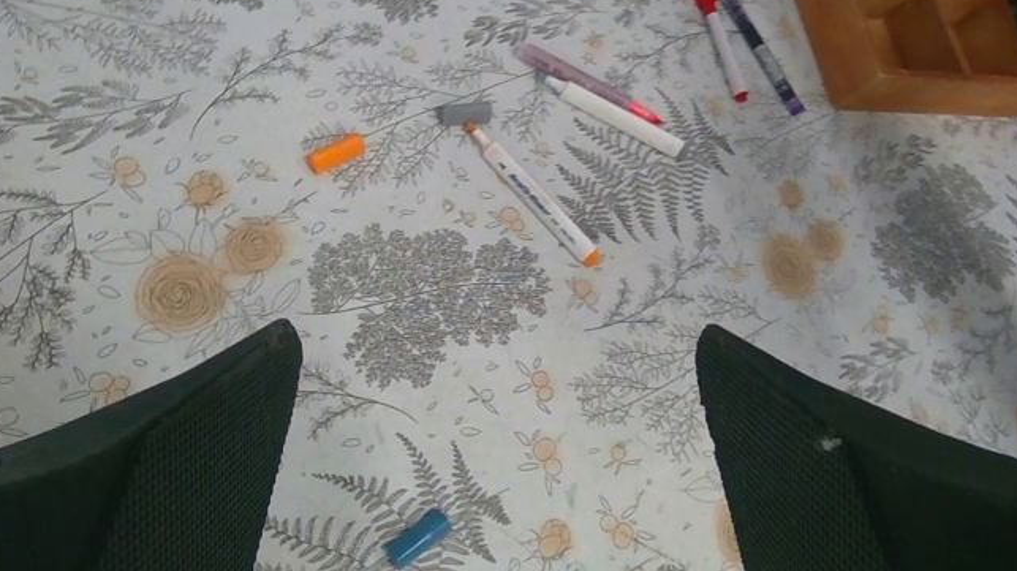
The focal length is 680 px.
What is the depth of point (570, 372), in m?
0.38
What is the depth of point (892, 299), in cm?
47.2
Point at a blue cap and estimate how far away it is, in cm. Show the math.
Pixel: (430, 527)
Endpoints: (391, 559), (446, 516)
Span in pixels = √((446 - 391)² + (559 - 516)²) = 70 px
Physical span ≈ 3.1 cm
Distance = focal length × physical span / span in pixels = 680 × 3.1 / 70 = 30.1 cm
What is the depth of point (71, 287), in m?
0.31
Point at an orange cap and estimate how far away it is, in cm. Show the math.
Pixel: (347, 147)
Endpoints: (311, 166), (364, 141)
Span in pixels = √((364 - 311)² + (166 - 141)²) = 59 px
Physical span ≈ 3.1 cm
Distance = focal length × physical span / span in pixels = 680 × 3.1 / 59 = 35.7 cm
